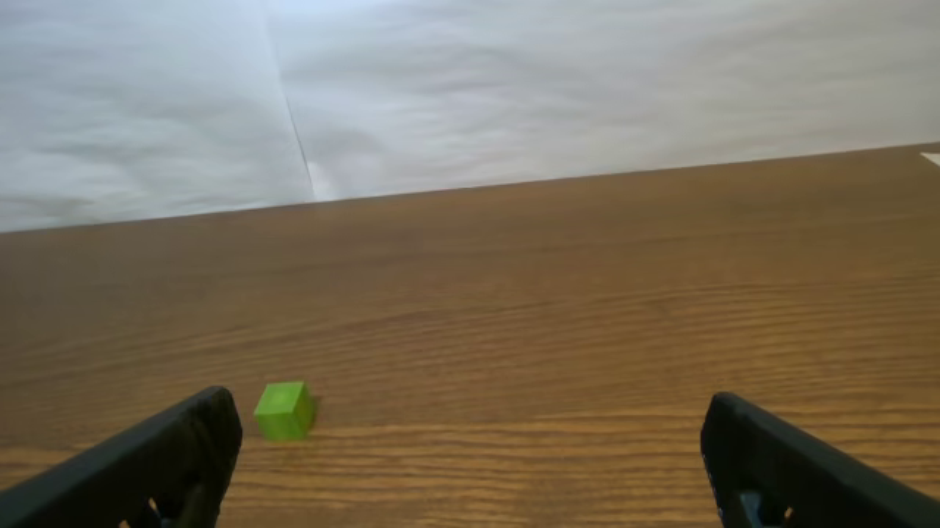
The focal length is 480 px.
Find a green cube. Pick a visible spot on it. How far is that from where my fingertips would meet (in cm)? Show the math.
Where the fingertips would meet: at (469, 416), depth ≈ 9.9 cm
Green cube: at (284, 408), depth ≈ 31.5 cm
Ahead = object depth − fingertip depth = 31.5 − 9.9 = 21.6 cm
Right of the fingertips ≈ -12.1 cm
Down from the fingertips ≈ 6.1 cm
Total distance = √(ahead² + right² + down²) = √(21.6² + (-12.1)² + 6.1²) = 25.5 cm
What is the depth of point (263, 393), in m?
0.329
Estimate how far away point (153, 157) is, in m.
0.634
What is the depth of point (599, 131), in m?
0.604
